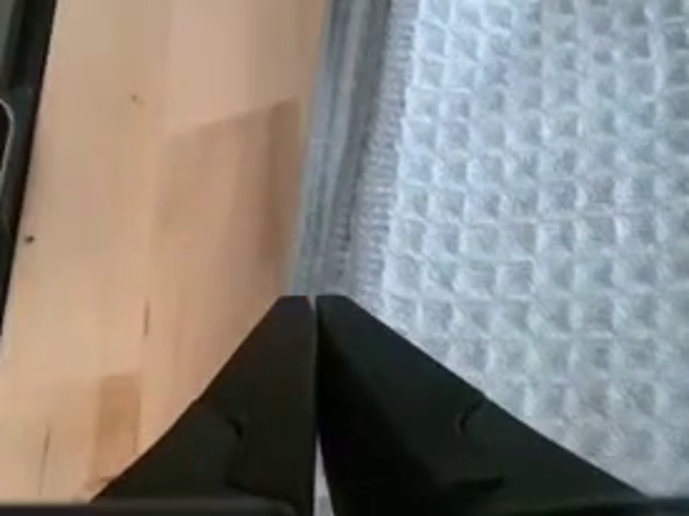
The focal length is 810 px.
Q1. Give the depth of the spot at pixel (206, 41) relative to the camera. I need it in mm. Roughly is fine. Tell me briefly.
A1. Maybe 231 millimetres.

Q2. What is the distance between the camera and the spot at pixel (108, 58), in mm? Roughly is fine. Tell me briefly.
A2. Estimated at 245 millimetres.

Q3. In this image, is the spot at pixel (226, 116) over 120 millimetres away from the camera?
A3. yep

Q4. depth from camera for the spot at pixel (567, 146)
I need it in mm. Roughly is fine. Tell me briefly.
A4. About 148 millimetres from the camera.

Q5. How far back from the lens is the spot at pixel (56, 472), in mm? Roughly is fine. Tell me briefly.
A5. 191 millimetres or so.

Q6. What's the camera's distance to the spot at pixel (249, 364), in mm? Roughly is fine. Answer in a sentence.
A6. Its depth is about 83 millimetres.

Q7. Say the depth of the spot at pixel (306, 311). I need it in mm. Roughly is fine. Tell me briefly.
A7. Estimated at 100 millimetres.

